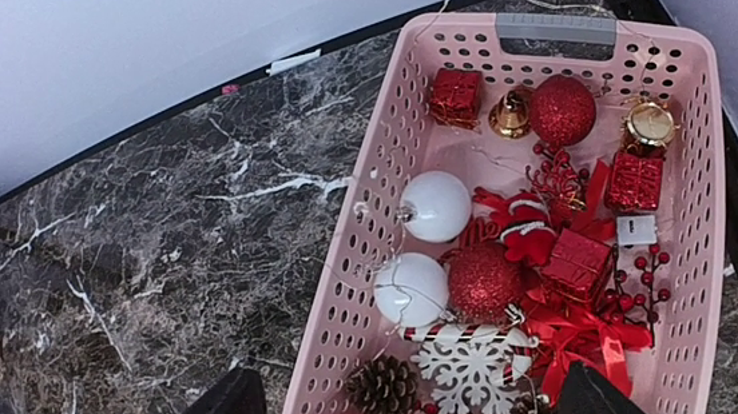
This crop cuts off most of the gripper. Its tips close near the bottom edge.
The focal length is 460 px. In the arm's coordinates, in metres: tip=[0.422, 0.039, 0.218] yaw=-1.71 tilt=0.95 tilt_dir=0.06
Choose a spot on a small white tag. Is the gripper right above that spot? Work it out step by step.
Small white tag: pixel (638, 229)
Spot straight below the gripper: (496, 383)
Error right in the picture ≈ 0.101 m
Error up in the picture ≈ 0.089 m
Picture right, in the arm's axes = (cos(yaw), sin(yaw)) = (cos(-1.71), sin(-1.71)) = (-0.139, -0.990)
Picture up, in the arm's axes = (-sin(yaw), cos(yaw)) = (0.990, -0.139)
Move = error right × picture right + error up × picture up = 0.101 × (-0.139, -0.990) + 0.089 × (0.990, -0.139) = (0.074, -0.112) m
New position = tip + move = (0.422, 0.039) + (0.074, -0.112) = (0.496, -0.073) m
Distance to move = √(0.074² + (-0.112)²) = 0.134 m
Lined up (within 0.02 m)? 0.134 ≥ 0.02, so no
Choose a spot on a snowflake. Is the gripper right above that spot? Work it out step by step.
Snowflake: pixel (465, 367)
Spot straight below the gripper: (496, 383)
Error right in the picture ≈ -0.021 m
Error up in the picture ≈ 0.011 m
Picture right, in the arm's axes = (cos(yaw), sin(yaw)) = (cos(-1.71), sin(-1.71)) = (-0.139, -0.990)
Picture up, in the arm's axes = (-sin(yaw), cos(yaw)) = (0.990, -0.139)
Move = error right × picture right + error up × picture up = -0.021 × (-0.139, -0.990) + 0.011 × (0.990, -0.139) = (0.014, 0.019) m
New position = tip + move = (0.422, 0.039) + (0.014, 0.019) = (0.436, 0.058) m
Distance to move = √(0.014² + 0.019²) = 0.024 m
Lined up (within 0.02 m)? 0.024 ≥ 0.02, so no
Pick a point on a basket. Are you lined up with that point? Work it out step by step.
Basket: pixel (658, 60)
Spot straight below the gripper: (496, 383)
Error right in the picture ≈ 0.130 m
Error up in the picture ≈ 0.186 m
Picture right, in the arm's axes = (cos(yaw), sin(yaw)) = (cos(-1.71), sin(-1.71)) = (-0.139, -0.990)
Picture up, in the arm's axes = (-sin(yaw), cos(yaw)) = (0.990, -0.139)
Move = error right × picture right + error up × picture up = 0.130 × (-0.139, -0.990) + 0.186 × (0.990, -0.139) = (0.166, -0.155) m
New position = tip + move = (0.422, 0.039) + (0.166, -0.155) = (0.588, -0.116) m
Distance to move = √(0.166² + (-0.155)²) = 0.227 m
Lined up (within 0.02 m)? 0.227 ≥ 0.02, so no
